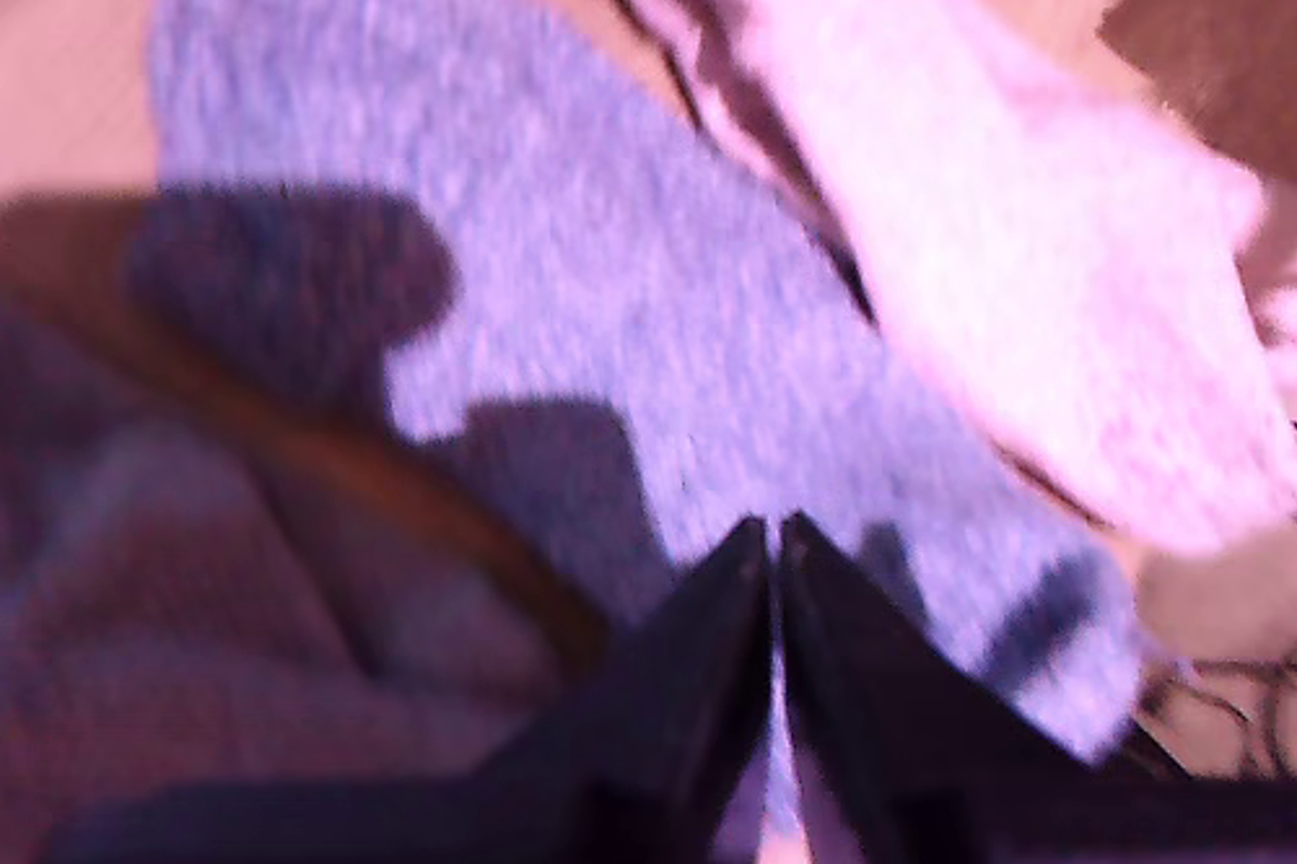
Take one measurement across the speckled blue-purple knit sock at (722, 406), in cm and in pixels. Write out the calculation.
Real span ≈ 21.9 cm
Edge pixels: (155, 30), (1136, 681)
Span in pixels = sqrt((1136 - 155)^2 + (681 - 30)^2) = 1177 px
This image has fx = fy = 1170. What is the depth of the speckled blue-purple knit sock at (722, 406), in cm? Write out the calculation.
Depth = focal length * real span / span in pixels = 1170 * 21.9 / 1177 = 21.8 cm
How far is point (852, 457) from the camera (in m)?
0.242
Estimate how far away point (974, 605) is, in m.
0.222
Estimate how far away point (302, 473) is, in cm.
23.9
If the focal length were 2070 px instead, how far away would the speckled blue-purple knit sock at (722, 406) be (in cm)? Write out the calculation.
Depth = focal length * real span / span in pixels = 2070 * 21.9 / 1177 = 38.5 cm
